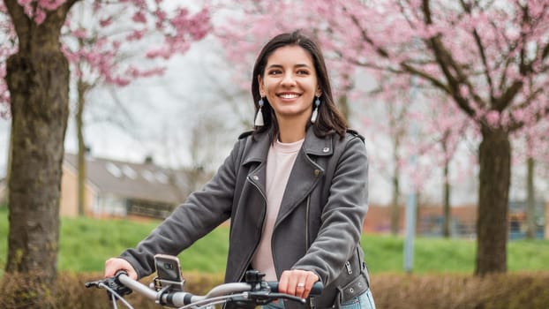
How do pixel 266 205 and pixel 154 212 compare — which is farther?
pixel 154 212

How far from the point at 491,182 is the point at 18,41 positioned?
521cm

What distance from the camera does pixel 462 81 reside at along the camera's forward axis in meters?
8.06

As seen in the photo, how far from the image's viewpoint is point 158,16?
23.1 feet

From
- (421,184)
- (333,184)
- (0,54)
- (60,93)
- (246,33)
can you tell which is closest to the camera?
(333,184)

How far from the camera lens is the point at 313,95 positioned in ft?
8.25

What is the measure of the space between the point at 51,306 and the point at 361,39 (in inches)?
199

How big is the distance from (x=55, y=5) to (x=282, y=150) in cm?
324

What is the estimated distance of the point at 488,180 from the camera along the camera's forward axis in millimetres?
8117

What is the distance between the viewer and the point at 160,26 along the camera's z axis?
721 centimetres

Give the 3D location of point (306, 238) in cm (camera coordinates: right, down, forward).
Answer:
(10, 27, 234)

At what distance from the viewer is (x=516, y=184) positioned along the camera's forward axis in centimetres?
2942

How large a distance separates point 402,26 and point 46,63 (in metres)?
5.06

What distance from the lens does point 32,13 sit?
523 centimetres

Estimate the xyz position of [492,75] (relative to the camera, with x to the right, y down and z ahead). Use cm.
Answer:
(242, -88, 820)

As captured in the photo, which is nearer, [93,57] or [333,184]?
[333,184]

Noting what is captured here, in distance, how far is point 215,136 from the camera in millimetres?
32500

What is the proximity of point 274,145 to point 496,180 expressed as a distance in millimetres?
5987

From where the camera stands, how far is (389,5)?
8602 millimetres

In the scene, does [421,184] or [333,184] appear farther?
[421,184]

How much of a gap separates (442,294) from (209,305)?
4.62m

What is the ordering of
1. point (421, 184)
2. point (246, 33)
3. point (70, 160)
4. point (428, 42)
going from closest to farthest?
point (428, 42), point (246, 33), point (421, 184), point (70, 160)

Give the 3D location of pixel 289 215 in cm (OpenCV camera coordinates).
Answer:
(5, 20, 237)
